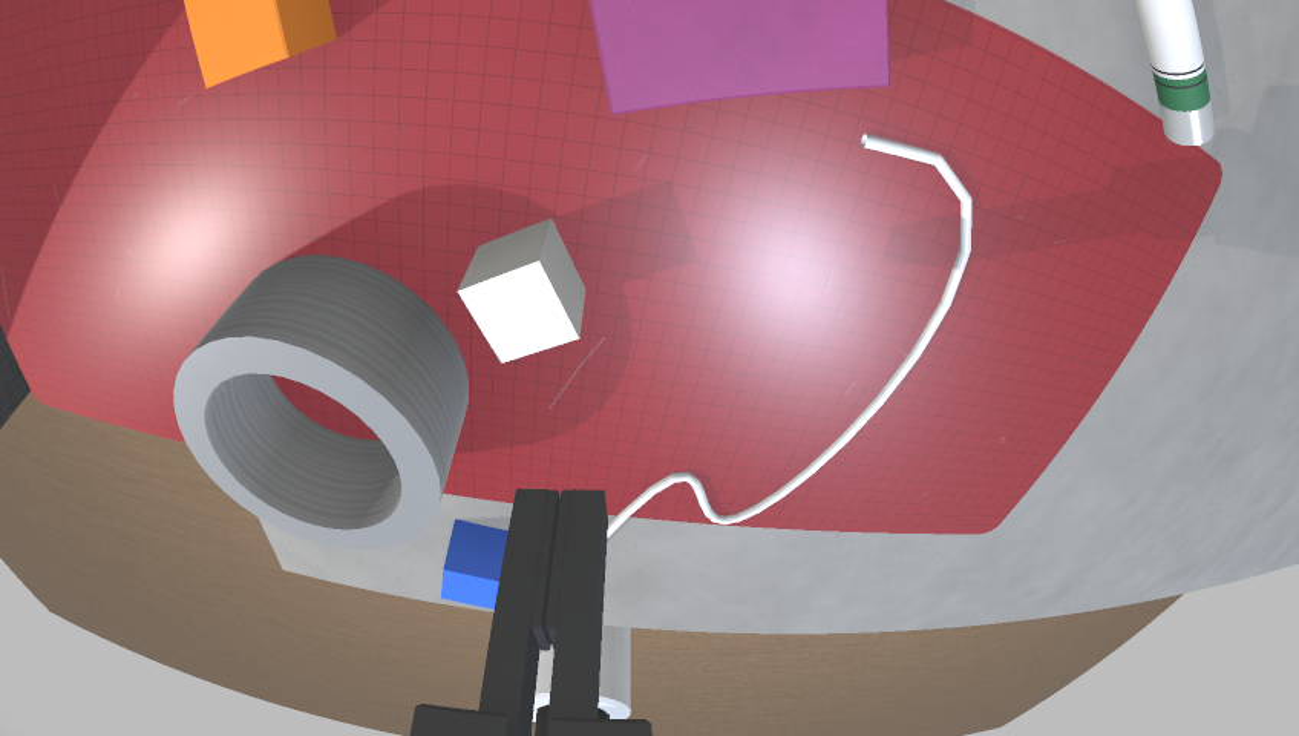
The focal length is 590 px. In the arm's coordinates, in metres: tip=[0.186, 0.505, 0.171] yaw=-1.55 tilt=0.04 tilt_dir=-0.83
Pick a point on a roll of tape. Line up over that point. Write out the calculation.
Roll of tape: at (354, 362)
Going straight down, the gripper lands at: (583, 321)
Offset right in the image ≈ -0.061 m
Offset up in the image ≈ 0.019 m (as if seen from straight overhead; perspective puts the point's pixel below the landing spot)
Image right, in the arm's axes = (cos(yaw), sin(yaw)) = (cos(-1.55), sin(-1.55)) = (0.021, -1.000)
Image up, in the arm's axes = (-sin(yaw), cos(yaw)) = (1.000, 0.021)
Move = offset right × image right + offset up × image up = -0.061 × (0.021, -1.000) + 0.019 × (1.000, 0.021) = (0.018, 0.061) m
New position = tip + move = (0.186, 0.505) + (0.018, 0.061) = (0.204, 0.566) m
Length of the move = √(0.018² + 0.061²) = 0.064 m
Lined up already (within 0.02 m)? 0.064 ≥ 0.02, so no
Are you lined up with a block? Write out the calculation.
Block: at (524, 292)
Going straight down, the gripper lands at: (583, 321)
Offset right in the image ≈ -0.011 m
Offset up in the image ≈ 0.029 m
Image right, in the arm's axes = (cos(yaw), sin(yaw)) = (cos(-1.55), sin(-1.55)) = (0.021, -1.000)
Image up, in the arm's axes = (-sin(yaw), cos(yaw)) = (1.000, 0.021)
Move = offset right × image right + offset up × image up = -0.011 × (0.021, -1.000) + 0.029 × (1.000, 0.021) = (0.029, 0.012) m
New position = tip + move = (0.186, 0.505) + (0.029, 0.012) = (0.215, 0.517) m
Length of the move = √(0.029² + 0.012²) = 0.031 m
Lined up (within 0.02 m)? 0.031 ≥ 0.02, so no
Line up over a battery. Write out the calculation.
Battery: at (1178, 69)
Going straight down, the gripper lands at: (583, 321)
Offset right in the image ≈ 0.195 m
Offset up in the image ≈ 0.110 m
Image right, in the arm's axes = (cos(yaw), sin(yaw)) = (cos(-1.55), sin(-1.55)) = (0.021, -1.000)
Image up, in the arm's axes = (-sin(yaw), cos(yaw)) = (1.000, 0.021)
Move = offset right × image right + offset up × image up = 0.195 × (0.021, -1.000) + 0.110 × (1.000, 0.021) = (0.114, -0.193) m
New position = tip + move = (0.186, 0.505) + (0.114, -0.193) = (0.300, 0.312) m
Length of the move = √(0.114² + (-0.193)²) = 0.224 m
Lined up already (within 0.02 m)? 0.224 ≥ 0.02, so no
